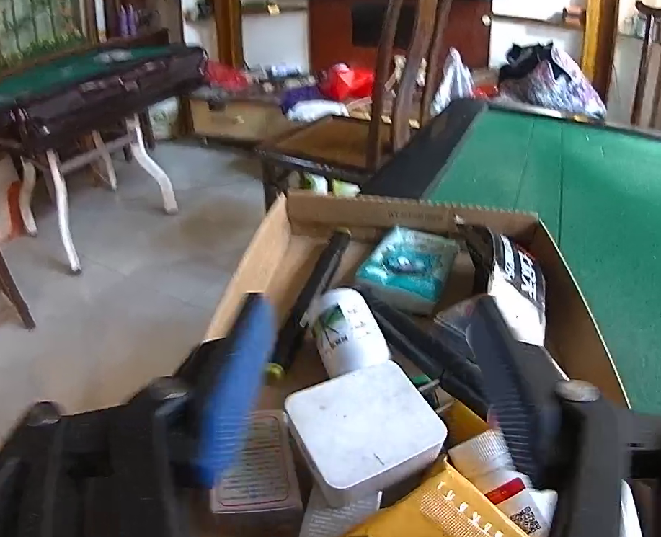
Find the depth of pixel x=119, y=342. Answer in centimeters. Looks like 129.0 cm.
Is pixel x=509, y=191 nearer than 80 cm to the camera or not? Yep
From where this photo was taken, how far away is pixel x=380, y=345 (centimeters)? 21.4 cm from the camera.
